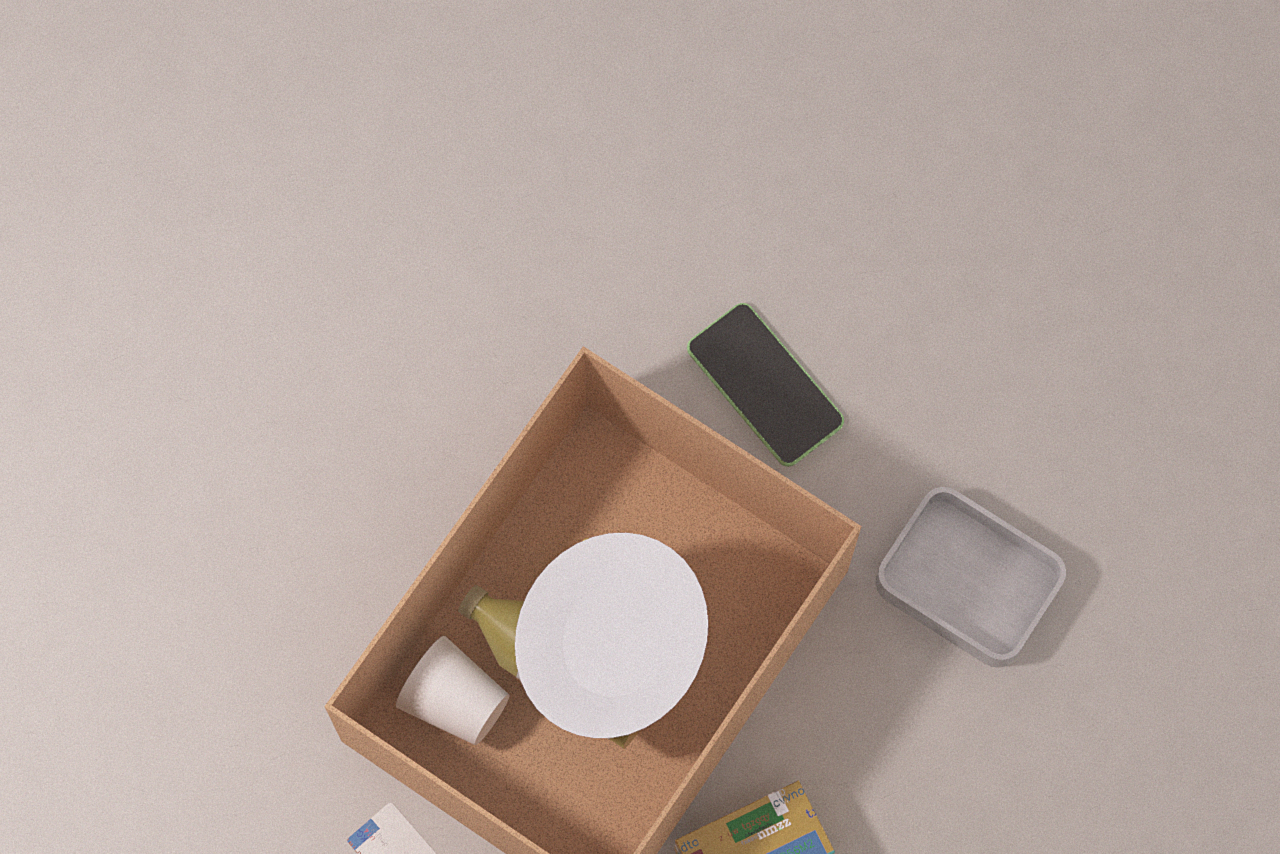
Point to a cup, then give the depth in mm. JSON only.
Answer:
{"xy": [452, 693], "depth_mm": 2714}

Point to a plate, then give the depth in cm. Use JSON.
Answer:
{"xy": [611, 635], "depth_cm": 267.8}

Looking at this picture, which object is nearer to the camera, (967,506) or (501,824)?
(501,824)

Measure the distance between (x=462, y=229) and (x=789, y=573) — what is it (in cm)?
46.7

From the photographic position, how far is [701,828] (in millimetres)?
2694

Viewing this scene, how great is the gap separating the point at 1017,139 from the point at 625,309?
1.393ft

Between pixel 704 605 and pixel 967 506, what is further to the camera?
pixel 967 506

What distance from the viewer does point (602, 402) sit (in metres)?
2.821

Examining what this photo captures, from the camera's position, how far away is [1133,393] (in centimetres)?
287.7

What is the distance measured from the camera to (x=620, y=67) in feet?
9.744

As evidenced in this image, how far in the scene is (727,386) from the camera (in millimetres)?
2868

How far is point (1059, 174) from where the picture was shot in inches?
115.76

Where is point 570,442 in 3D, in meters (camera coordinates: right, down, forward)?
(-0.066, 0.015, 2.857)

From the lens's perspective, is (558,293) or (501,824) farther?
(558,293)

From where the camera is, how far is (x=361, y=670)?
2.644 meters

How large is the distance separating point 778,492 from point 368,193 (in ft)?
1.742

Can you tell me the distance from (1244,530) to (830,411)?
40.8cm

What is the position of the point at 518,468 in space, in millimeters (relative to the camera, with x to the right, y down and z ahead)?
(-111, 38, 2748)

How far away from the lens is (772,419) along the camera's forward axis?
9.381 feet
